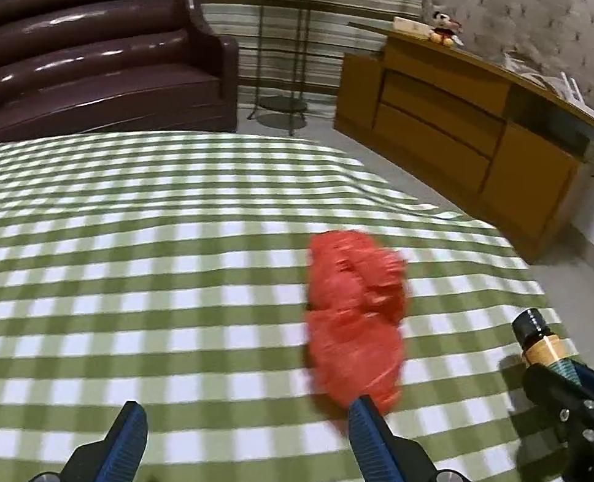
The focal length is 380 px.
Of the checked green-and-white tabletop located at column 8, row 294 and pixel column 519, row 260, the lower depth value goes to the checked green-and-white tabletop located at column 8, row 294.
From where the picture was taken, the crumpled red plastic bag located at column 355, row 318 is about 15.6 centimetres away.
In this image, the depth of pixel column 447, row 362 is roughly 18.4 centimetres.
Seen from the camera, of pixel column 556, row 173 and pixel column 3, row 240 the further one is pixel column 556, row 173.
Ranking pixel column 390, row 295 and pixel column 40, row 200 by depth, the farther comes out as pixel column 40, row 200.
